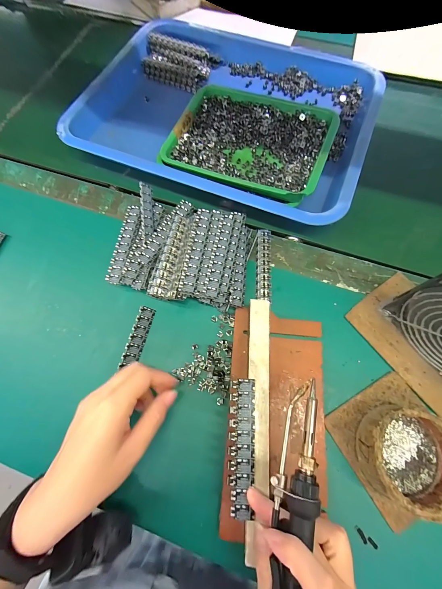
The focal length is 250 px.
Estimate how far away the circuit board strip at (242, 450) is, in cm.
22.4
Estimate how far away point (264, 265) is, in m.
0.324
